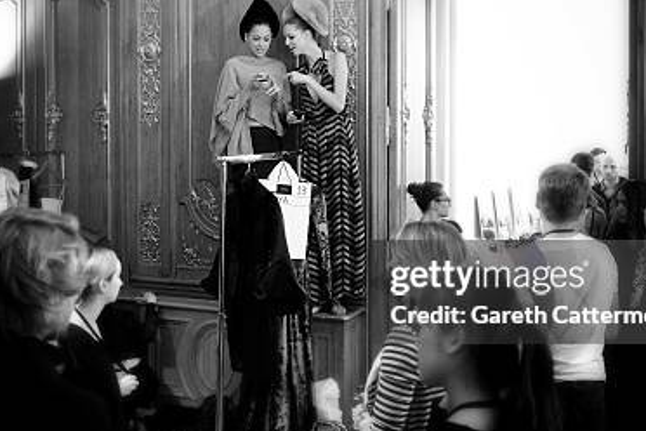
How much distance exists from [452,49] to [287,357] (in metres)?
1.90

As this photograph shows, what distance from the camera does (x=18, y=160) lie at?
5054mm

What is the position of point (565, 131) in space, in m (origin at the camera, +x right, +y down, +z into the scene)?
(1.16, -0.40, 4.41)

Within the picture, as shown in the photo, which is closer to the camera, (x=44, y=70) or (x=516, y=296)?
(x=516, y=296)

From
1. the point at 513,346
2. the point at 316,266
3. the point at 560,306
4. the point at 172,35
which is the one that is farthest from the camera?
the point at 172,35

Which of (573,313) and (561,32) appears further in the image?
(561,32)

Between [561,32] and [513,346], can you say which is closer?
[513,346]

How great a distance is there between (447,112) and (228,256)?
5.45 feet

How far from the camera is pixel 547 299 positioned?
221cm

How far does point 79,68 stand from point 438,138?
6.56ft

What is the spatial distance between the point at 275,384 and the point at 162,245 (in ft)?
4.67

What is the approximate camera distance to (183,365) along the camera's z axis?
15.0 ft

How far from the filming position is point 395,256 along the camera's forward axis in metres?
2.09

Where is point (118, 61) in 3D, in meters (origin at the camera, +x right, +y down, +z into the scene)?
(-1.10, -0.83, 4.82)

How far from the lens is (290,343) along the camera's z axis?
11.9 feet

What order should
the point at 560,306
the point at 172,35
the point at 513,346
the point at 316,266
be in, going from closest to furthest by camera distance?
the point at 513,346 < the point at 560,306 < the point at 316,266 < the point at 172,35

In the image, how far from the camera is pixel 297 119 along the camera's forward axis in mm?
4058

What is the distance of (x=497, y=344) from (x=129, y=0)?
381 centimetres

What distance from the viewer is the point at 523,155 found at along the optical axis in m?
4.51

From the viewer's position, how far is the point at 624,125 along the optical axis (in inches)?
167

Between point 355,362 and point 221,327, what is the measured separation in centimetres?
99

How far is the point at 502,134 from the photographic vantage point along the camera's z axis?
4.56 meters

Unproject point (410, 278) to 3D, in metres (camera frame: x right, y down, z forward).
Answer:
(0.17, 0.12, 1.80)
